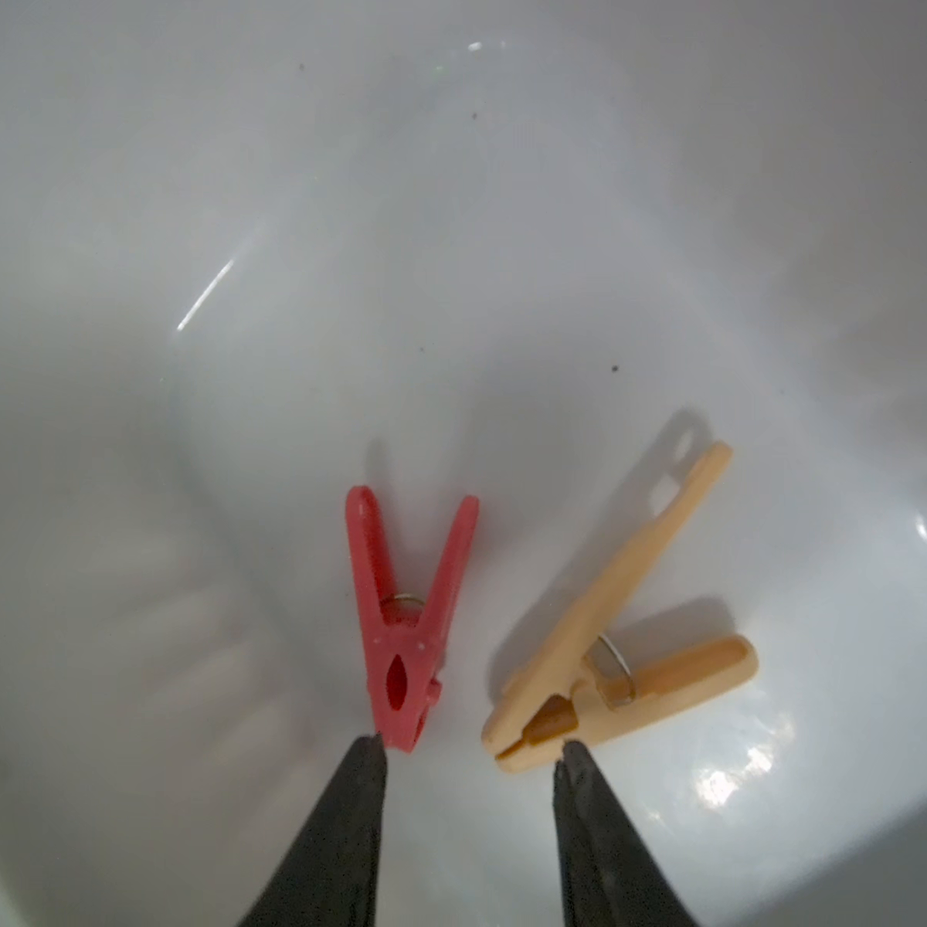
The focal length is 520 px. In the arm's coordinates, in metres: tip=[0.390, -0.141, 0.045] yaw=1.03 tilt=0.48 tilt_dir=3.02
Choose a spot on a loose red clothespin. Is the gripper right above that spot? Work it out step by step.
Loose red clothespin: at (406, 626)
Spot straight below the gripper: (506, 712)
Gap right in the picture ≈ -0.024 m
Gap up in the picture ≈ 0.016 m
Picture right, in the arm's axes = (cos(yaw), sin(yaw)) = (cos(1.03), sin(1.03)) = (0.515, 0.857)
Picture up, in the arm's axes = (-sin(yaw), cos(yaw)) = (-0.857, 0.515)
Move = gap right · picture right + gap up · picture up = -0.024 · (0.515, 0.857) + 0.016 · (-0.857, 0.515) = (-0.026, -0.012) m
Target = tip + move = (0.390, -0.141) + (-0.026, -0.012) = (0.364, -0.153) m
Length of the move = √((-0.026)² + (-0.012)²) = 0.029 m
Lined up (within 0.02 m)? 0.029 ≥ 0.02, so no
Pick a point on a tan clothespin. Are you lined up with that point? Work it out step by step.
Tan clothespin: at (581, 631)
Spot straight below the gripper: (506, 712)
Gap right in the picture ≈ 0.015 m
Gap up in the picture ≈ 0.017 m
Picture right, in the arm's axes = (cos(yaw), sin(yaw)) = (cos(1.03), sin(1.03)) = (0.515, 0.857)
Picture up, in the arm's axes = (-sin(yaw), cos(yaw)) = (-0.857, 0.515)
Move = gap right · picture right + gap up · picture up = 0.015 · (0.515, 0.857) + 0.017 · (-0.857, 0.515) = (-0.007, 0.022) m
Target = tip + move = (0.390, -0.141) + (-0.007, 0.022) = (0.383, -0.119) m
Length of the move = √((-0.007)² + 0.022²) = 0.023 m
Lined up (within 0.02 m)? 0.023 ≥ 0.02, so no
